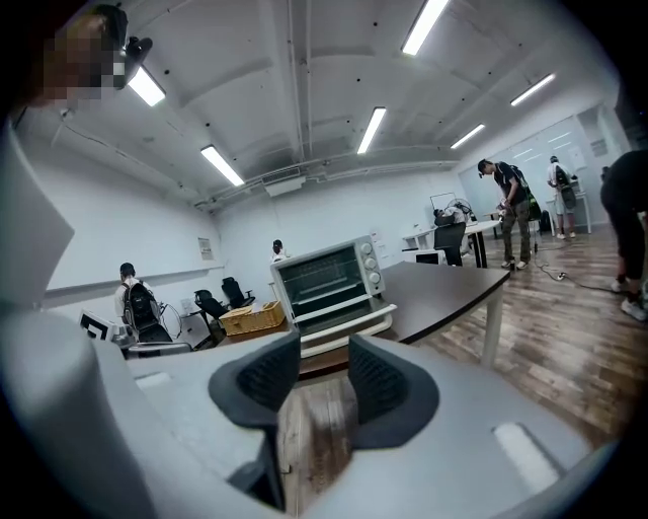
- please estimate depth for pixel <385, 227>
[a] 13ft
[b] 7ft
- [a] 13ft
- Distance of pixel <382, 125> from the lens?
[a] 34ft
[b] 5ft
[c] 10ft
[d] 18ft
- [c] 10ft
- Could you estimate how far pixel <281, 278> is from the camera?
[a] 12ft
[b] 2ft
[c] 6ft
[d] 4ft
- [b] 2ft
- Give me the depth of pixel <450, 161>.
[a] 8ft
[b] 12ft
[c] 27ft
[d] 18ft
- [b] 12ft
